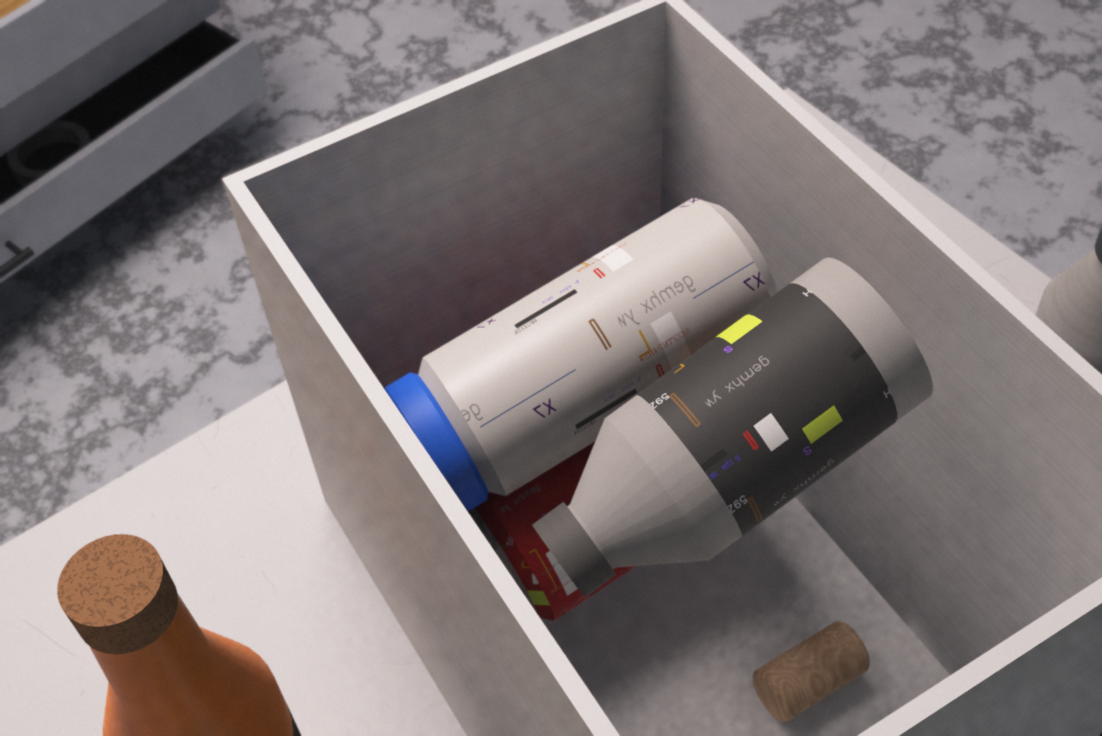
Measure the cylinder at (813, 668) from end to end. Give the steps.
Physical size ~ 5.0 cm
Endpoints: (762, 701), (860, 639)
Size in pixels = sqrt((860 - 762)**2 + (701 - 639)**2) = 116 px
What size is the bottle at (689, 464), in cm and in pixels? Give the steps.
Physical size ~ 13.4 cm
Endpoints: (558, 561), (894, 314)
Size in pixels = sqrt((894 - 558)**2 + (561 - 314)**2) = 417 px
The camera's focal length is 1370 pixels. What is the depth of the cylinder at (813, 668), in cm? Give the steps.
Distance from the camera = focal length * physical size / size in pixels = 1370 * 5.0 / 116 = 59.1 cm
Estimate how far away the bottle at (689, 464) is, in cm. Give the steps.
Distance from the camera = focal length * physical size / size in pixels = 1370 * 13.4 / 417 = 44.0 cm
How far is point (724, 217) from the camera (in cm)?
52.1
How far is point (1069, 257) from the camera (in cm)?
166.3
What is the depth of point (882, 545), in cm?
60.9
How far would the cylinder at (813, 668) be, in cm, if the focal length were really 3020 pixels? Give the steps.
Distance from the camera = focal length * physical size / size in pixels = 3020 * 5.0 / 116 = 130.2 cm
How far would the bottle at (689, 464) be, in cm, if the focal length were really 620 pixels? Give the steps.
Distance from the camera = focal length * physical size / size in pixels = 620 * 13.4 / 417 = 19.9 cm
